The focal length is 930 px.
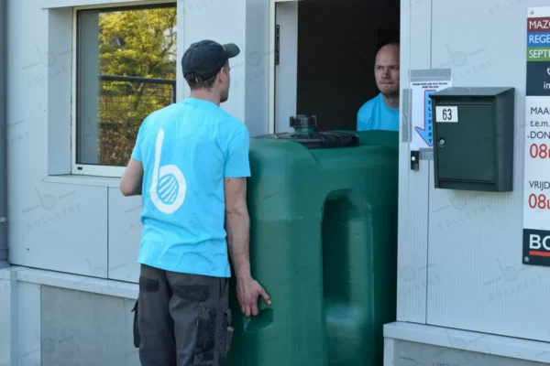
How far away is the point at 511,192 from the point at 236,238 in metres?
1.22

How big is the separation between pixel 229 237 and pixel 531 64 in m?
1.48

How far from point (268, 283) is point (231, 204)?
1.23 feet

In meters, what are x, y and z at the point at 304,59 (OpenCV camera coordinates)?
(0.25, -1.03, 7.66)

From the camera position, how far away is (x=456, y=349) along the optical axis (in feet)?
13.8

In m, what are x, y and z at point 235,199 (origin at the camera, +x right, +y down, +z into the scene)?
(-0.16, 0.07, 3.83)

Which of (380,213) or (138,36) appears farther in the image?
(138,36)

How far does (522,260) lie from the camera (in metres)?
4.03

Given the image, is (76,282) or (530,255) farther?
(76,282)

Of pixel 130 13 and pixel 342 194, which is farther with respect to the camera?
pixel 130 13

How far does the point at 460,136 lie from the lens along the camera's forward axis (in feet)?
13.2

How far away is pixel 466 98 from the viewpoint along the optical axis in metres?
3.99

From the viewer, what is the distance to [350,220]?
4.31m

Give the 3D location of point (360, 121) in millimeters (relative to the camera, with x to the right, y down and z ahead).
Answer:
(491, -354, 5309)

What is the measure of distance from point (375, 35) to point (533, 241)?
15.8ft

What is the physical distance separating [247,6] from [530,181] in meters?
1.85

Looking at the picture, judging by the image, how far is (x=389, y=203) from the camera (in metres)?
4.48

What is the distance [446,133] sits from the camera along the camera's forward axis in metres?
4.07

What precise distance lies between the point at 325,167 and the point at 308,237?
1.06 feet

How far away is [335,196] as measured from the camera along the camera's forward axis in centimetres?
416

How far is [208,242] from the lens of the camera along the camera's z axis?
12.4 ft
